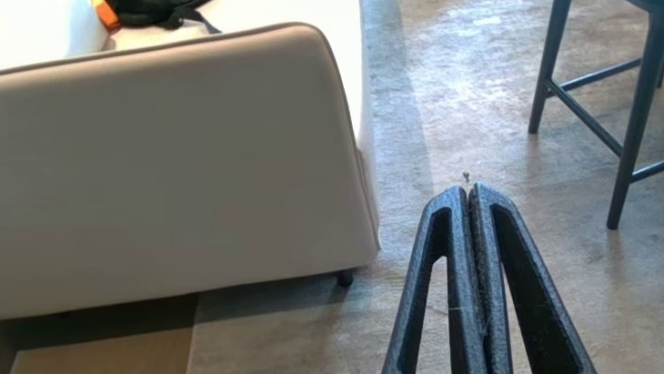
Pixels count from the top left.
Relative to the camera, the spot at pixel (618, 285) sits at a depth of 1.14 metres.
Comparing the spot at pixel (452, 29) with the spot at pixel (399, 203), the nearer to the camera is the spot at pixel (399, 203).
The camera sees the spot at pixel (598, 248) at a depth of 1.21 metres.
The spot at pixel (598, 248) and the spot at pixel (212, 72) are 0.88 metres apart.
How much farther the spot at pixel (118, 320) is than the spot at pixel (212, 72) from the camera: 0.55 metres.
